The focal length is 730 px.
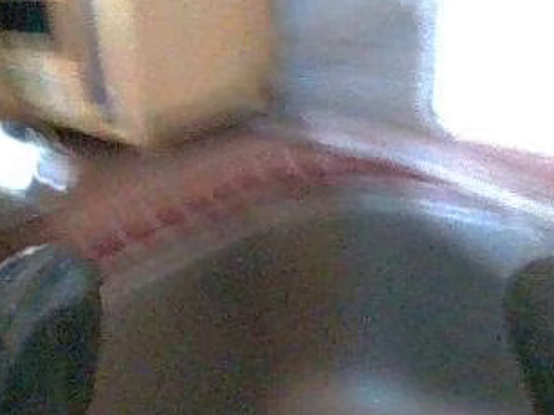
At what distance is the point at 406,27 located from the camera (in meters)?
0.46

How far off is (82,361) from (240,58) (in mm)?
386

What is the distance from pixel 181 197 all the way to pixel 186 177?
2.9 cm

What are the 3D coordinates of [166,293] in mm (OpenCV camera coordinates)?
(-54, 41, 346)

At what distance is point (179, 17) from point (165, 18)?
0.01m

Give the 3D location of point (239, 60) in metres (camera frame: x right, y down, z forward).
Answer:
(-0.024, -0.092, 0.453)

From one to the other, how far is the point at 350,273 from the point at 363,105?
0.14 m

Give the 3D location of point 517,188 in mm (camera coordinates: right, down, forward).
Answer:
(116, -9, 350)

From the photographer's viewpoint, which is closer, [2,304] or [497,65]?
[2,304]

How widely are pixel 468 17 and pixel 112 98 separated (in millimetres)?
213

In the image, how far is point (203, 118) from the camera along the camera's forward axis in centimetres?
43.8

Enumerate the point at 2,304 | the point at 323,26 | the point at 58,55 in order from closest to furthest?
the point at 2,304, the point at 58,55, the point at 323,26

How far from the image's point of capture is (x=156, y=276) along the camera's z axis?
1.114ft

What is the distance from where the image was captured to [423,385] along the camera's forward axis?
1.328ft

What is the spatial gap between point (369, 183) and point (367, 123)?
75 mm

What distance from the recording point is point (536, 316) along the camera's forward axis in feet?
0.29

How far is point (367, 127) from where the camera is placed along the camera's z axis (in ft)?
1.47

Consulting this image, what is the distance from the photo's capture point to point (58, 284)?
82mm

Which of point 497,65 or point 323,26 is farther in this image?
point 323,26

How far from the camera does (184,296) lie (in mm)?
355

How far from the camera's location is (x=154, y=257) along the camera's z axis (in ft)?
1.11

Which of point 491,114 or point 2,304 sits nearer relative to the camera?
point 2,304

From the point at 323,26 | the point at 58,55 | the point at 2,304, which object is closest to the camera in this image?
the point at 2,304
